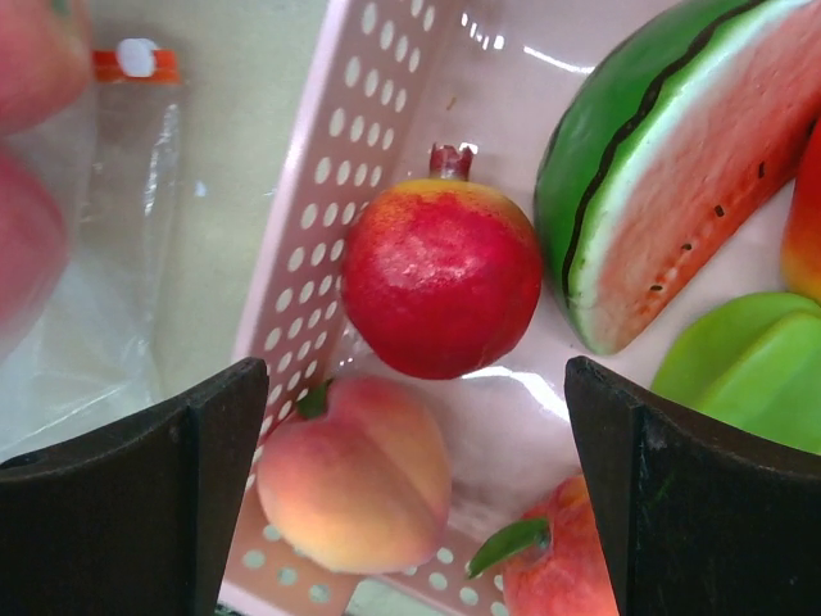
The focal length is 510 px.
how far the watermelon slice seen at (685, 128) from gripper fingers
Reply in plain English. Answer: It's 10.1 centimeters.
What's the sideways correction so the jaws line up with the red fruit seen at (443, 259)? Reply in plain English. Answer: 0.9 centimeters right to line up with the red fruit seen at (443, 259).
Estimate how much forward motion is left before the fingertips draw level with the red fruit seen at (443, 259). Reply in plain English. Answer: 2.8 centimeters or so.
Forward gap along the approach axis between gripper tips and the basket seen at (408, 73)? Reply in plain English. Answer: About 10.2 centimeters along the axis.
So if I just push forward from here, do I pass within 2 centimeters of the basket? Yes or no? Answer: no
